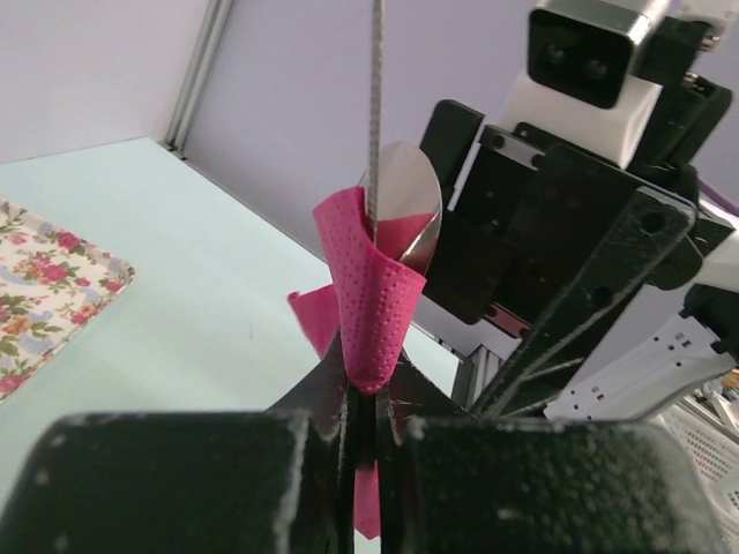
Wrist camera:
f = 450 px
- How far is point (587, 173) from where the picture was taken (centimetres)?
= 18.0
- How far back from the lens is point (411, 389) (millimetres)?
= 90
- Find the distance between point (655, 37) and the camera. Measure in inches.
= 6.0
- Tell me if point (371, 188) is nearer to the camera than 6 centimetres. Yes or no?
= No
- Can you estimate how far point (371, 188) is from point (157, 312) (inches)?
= 20.5
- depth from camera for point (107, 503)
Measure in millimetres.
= 31
